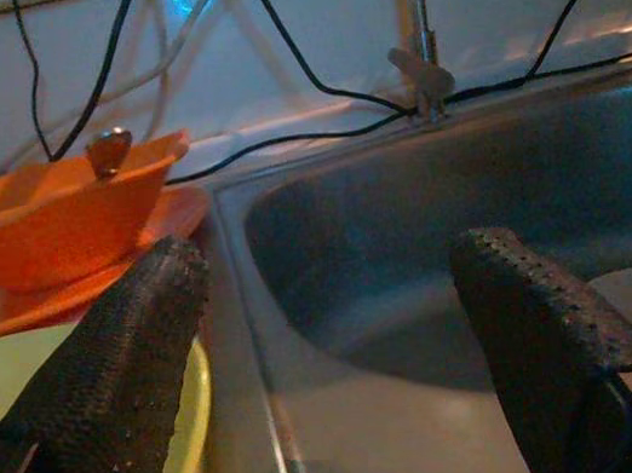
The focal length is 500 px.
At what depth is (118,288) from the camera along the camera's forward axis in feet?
0.271

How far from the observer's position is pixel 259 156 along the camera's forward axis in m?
0.519

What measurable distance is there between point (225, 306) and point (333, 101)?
35.3cm

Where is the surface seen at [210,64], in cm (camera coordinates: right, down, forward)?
(-10.7, -17.3, 48.2)

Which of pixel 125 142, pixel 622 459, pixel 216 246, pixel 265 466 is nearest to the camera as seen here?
pixel 622 459

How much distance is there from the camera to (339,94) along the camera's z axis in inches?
19.14

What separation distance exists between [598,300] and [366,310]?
416 millimetres

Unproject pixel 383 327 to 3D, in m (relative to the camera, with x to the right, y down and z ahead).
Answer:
(0.064, 0.087, 0.476)

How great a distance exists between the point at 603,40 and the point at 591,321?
26.25 inches

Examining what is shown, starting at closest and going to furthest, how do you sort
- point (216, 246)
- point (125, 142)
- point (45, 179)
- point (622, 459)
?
point (622, 459), point (125, 142), point (216, 246), point (45, 179)

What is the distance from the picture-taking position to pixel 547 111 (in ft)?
1.628

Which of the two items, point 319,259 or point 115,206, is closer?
point 115,206

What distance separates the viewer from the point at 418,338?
0.458m

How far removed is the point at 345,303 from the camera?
479 millimetres

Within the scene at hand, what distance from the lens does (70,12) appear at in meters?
0.421

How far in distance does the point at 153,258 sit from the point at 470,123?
45.6 centimetres

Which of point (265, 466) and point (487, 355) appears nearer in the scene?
point (487, 355)

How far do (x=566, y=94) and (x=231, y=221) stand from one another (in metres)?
0.379

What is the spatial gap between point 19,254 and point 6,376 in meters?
0.089

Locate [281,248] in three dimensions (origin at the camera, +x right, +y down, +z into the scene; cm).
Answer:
(-3.0, 1.0, 42.4)

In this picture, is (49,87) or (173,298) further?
(49,87)

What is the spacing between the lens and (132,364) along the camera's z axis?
69mm

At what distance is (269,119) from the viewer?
526 mm
